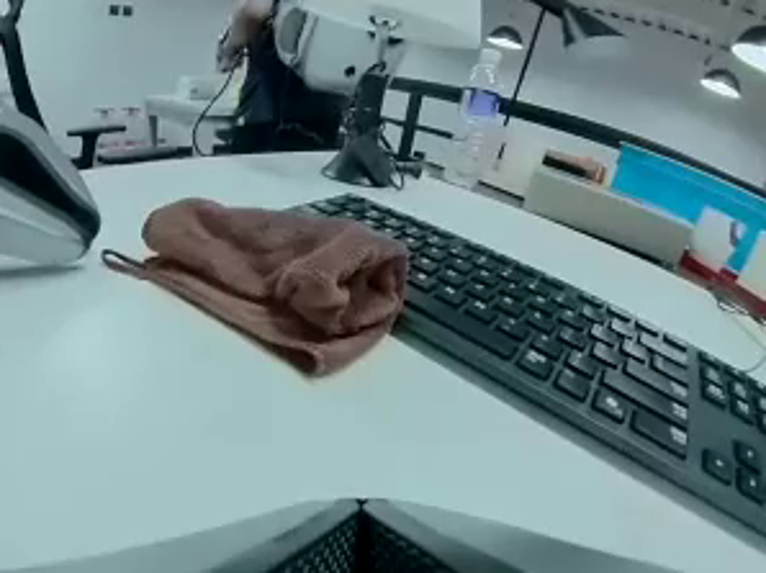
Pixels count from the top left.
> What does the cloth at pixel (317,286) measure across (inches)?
2.6 in
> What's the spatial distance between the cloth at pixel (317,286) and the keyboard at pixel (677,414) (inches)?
7.0 in
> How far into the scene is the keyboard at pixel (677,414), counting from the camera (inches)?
5.8 in
